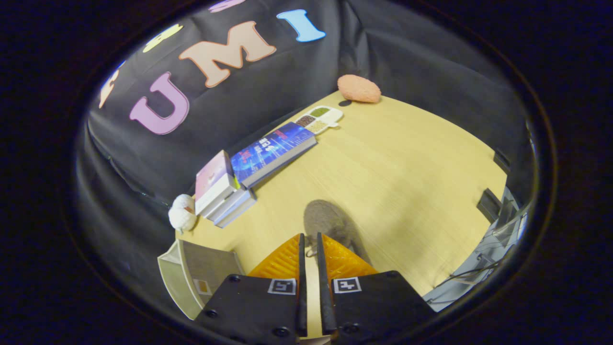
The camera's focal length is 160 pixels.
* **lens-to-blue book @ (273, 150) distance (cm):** 48.7
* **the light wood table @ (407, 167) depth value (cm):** 33.7
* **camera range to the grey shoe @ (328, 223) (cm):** 26.6
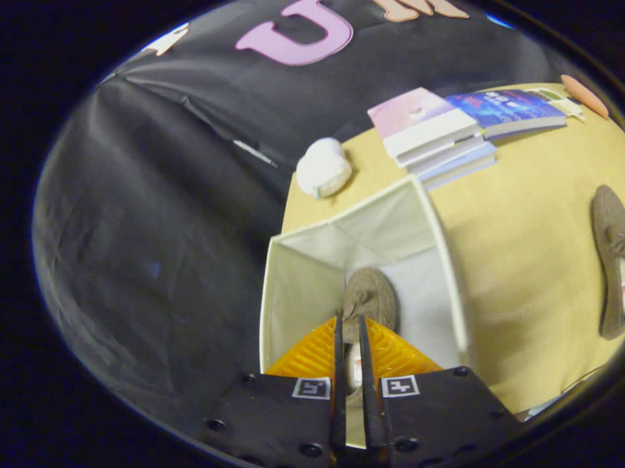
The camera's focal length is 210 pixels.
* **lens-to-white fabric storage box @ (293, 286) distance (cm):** 28.5
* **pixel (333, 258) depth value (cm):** 33.0
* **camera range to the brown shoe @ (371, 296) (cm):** 29.3
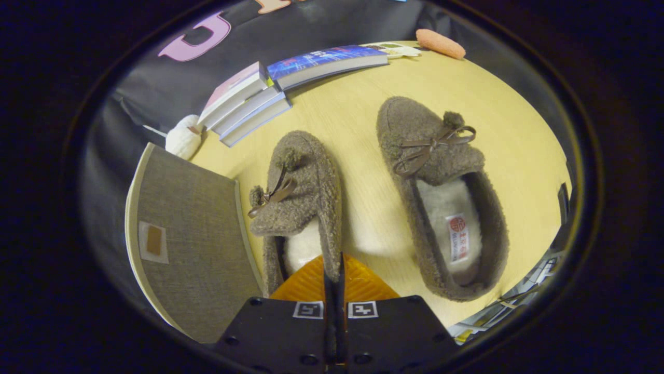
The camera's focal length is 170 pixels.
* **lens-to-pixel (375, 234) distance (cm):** 19.7
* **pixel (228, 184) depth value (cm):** 25.0
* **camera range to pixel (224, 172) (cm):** 30.5
